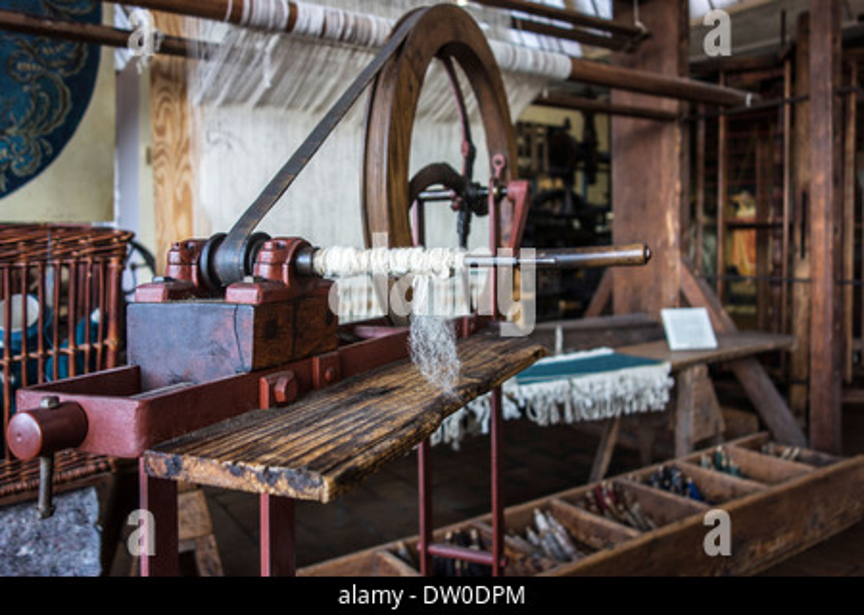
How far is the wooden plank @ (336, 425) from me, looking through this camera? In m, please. 1.160 metres
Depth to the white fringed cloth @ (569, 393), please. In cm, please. 236.7 centimetres
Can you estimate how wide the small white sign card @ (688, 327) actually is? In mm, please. 145 millimetres
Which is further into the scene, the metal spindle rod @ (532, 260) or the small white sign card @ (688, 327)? the small white sign card
